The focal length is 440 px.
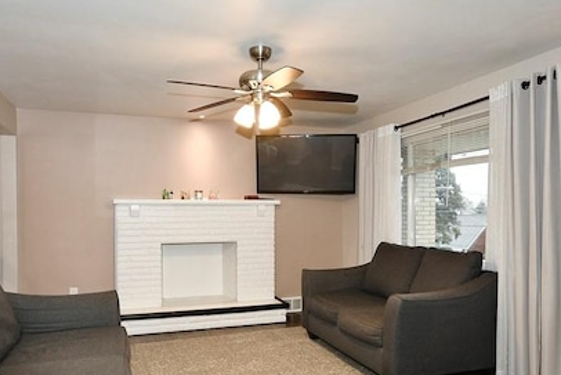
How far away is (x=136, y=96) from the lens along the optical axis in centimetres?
432

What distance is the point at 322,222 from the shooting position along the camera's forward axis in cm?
591

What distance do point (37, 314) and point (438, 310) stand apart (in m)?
2.73

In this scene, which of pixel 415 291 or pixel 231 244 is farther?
pixel 231 244

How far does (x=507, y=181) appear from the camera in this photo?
3307 mm

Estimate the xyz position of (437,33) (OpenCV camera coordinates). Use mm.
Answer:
(1000, -969, 2936)

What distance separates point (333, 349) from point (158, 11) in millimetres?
3001

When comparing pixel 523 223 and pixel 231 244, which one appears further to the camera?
pixel 231 244

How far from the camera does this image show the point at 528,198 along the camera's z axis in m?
3.18

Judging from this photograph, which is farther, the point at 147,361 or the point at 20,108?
the point at 20,108

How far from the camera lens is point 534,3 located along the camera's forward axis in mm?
2528

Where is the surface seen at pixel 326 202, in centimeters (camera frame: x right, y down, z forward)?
(62, 22, 594)

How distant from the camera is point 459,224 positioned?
13.6ft

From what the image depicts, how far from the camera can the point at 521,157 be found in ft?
10.7

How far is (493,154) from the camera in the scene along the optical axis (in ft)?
11.4

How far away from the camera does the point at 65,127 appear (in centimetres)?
491

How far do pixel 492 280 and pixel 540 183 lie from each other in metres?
0.77

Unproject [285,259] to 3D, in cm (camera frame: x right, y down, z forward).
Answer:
(6, 95, 572)

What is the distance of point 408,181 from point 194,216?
2.42 meters

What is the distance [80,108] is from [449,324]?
4182 mm

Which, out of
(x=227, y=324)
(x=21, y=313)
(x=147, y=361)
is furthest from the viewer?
(x=227, y=324)

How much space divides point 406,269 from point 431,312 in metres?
1.03

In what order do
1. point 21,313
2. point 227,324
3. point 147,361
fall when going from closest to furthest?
1. point 21,313
2. point 147,361
3. point 227,324
